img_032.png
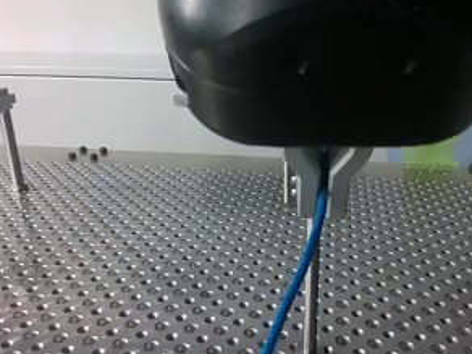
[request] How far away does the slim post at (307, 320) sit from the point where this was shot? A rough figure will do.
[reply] around 28 centimetres
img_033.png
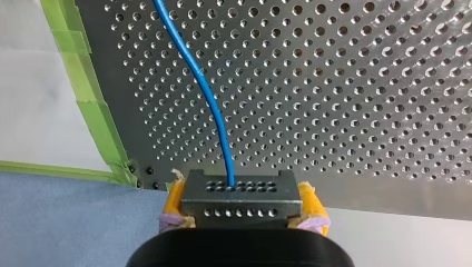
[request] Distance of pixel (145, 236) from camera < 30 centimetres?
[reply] no
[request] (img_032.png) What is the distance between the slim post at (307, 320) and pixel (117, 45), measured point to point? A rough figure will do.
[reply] around 124 centimetres
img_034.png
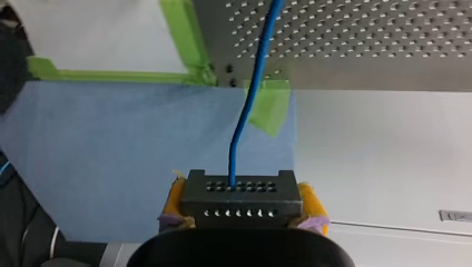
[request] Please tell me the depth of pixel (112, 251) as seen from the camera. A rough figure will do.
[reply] around 110 centimetres
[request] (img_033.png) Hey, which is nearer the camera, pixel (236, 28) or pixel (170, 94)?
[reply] pixel (236, 28)
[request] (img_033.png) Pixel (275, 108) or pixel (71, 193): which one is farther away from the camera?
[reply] pixel (71, 193)
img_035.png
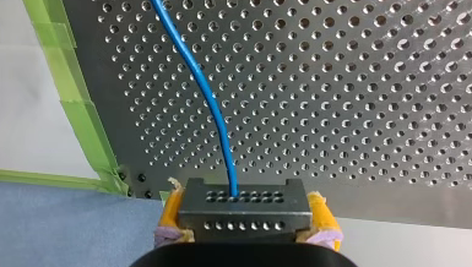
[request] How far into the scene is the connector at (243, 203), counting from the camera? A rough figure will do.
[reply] around 12 centimetres
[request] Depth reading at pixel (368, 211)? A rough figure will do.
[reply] around 43 centimetres
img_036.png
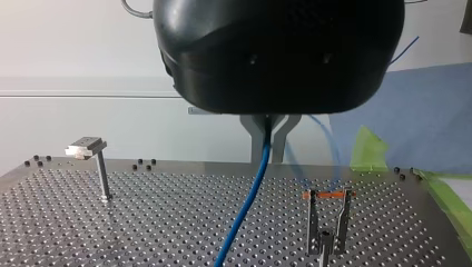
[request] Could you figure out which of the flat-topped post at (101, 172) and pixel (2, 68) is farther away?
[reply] pixel (2, 68)
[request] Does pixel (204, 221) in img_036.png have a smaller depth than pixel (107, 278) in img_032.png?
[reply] no
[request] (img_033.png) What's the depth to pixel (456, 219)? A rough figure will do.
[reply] around 41 centimetres
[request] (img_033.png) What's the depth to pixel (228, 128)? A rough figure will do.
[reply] around 40 centimetres
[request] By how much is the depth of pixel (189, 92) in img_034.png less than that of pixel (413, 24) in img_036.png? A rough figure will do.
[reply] 54 centimetres
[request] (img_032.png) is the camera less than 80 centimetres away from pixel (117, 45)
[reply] no
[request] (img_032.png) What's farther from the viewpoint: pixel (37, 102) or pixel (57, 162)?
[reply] pixel (37, 102)
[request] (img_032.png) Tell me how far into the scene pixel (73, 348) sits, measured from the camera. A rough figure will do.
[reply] around 32 centimetres
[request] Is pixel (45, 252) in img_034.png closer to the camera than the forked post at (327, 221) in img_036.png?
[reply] no
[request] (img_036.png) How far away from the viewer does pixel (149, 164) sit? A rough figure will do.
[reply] around 72 centimetres
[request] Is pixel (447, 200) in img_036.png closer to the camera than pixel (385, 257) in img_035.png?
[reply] no
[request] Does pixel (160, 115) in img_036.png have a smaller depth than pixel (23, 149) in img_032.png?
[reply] no
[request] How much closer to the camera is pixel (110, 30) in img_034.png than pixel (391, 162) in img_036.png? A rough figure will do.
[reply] 30 centimetres
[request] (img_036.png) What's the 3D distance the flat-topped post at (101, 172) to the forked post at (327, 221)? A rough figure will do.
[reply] around 38 centimetres
